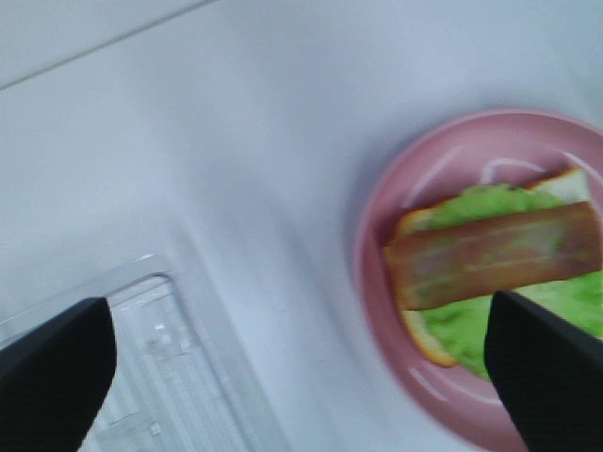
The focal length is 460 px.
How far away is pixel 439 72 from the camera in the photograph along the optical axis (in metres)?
0.312

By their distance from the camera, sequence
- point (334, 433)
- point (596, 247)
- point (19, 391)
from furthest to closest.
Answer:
point (334, 433) > point (596, 247) > point (19, 391)

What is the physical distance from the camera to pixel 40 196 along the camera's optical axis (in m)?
0.309

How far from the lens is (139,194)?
12.15 inches

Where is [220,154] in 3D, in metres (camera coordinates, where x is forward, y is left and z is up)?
(0.309, 0.052, 0.034)

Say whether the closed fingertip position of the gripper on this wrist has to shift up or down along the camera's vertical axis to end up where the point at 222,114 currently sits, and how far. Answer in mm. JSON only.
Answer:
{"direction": "up", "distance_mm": 92}

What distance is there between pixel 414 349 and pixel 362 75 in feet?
0.590

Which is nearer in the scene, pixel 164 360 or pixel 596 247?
pixel 596 247

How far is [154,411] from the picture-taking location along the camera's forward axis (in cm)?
30.4

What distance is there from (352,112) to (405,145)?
4.1cm

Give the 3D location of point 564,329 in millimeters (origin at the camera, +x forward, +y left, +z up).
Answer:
(97, -55, -26)

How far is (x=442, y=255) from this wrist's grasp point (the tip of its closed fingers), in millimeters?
175

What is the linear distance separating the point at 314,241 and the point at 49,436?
22.4 centimetres

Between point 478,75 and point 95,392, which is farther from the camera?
point 478,75

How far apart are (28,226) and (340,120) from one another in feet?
0.712

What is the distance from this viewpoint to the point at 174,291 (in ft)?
1.002

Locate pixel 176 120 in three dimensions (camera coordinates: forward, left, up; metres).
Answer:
(0.310, 0.082, 0.057)

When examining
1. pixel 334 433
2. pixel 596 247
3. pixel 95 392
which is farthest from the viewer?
pixel 334 433

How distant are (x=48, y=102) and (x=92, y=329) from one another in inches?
9.98

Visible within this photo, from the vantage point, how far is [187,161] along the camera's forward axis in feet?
1.014

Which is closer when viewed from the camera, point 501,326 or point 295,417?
point 501,326

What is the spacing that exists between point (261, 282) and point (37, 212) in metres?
0.155

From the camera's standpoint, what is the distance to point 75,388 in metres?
0.101

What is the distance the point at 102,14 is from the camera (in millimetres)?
312

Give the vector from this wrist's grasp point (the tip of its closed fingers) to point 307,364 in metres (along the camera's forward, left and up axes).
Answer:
(0.183, -0.005, -0.072)

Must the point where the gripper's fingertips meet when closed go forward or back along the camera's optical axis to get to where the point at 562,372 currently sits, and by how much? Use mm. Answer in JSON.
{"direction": "back", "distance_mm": 29}

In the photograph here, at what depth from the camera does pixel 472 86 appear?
0.312 metres
